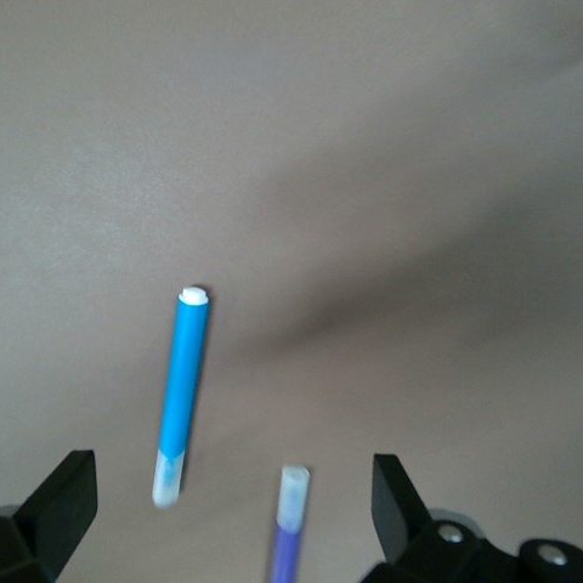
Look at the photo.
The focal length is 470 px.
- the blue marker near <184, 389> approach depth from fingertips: 9.4 centimetres.
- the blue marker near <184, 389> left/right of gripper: Left.
